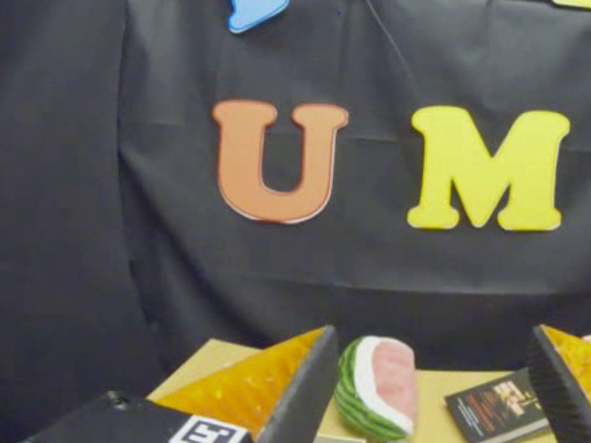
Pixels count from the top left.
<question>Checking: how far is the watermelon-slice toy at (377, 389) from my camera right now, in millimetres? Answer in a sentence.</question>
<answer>The distance from the camera to the watermelon-slice toy at (377, 389) is 660 millimetres.</answer>
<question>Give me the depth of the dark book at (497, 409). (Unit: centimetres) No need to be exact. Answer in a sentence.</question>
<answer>Looking through the camera, the dark book at (497, 409) is about 63 centimetres away.</answer>
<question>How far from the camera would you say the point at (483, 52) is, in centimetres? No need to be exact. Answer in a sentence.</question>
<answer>In this image, the depth of the point at (483, 52) is roughly 81 centimetres.</answer>
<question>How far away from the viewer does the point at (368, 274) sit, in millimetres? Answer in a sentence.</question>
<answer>The range from the camera to the point at (368, 274) is 988 millimetres.</answer>
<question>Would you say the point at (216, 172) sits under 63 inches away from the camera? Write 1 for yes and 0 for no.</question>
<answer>1</answer>
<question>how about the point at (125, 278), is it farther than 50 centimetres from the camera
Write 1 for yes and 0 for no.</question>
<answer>1</answer>
